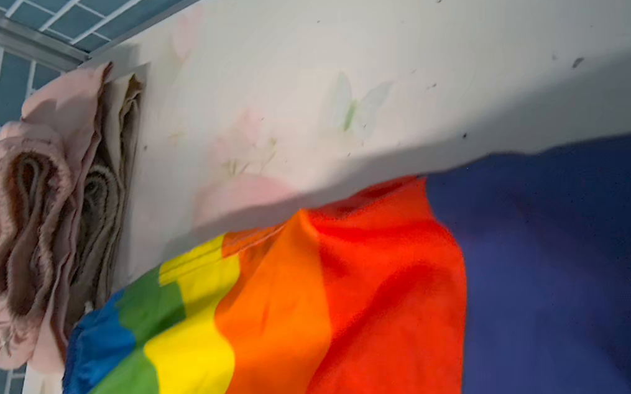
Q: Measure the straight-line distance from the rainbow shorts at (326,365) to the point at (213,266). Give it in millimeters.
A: 98 millimeters
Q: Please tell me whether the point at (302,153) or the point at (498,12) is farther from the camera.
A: the point at (302,153)
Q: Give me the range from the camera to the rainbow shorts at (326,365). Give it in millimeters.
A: 180 millimeters
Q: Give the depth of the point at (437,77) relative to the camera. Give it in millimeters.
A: 208 millimeters
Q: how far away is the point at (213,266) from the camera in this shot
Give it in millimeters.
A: 246 millimeters
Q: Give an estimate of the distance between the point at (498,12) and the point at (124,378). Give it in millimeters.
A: 285 millimeters
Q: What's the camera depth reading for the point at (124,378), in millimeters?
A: 261 millimeters
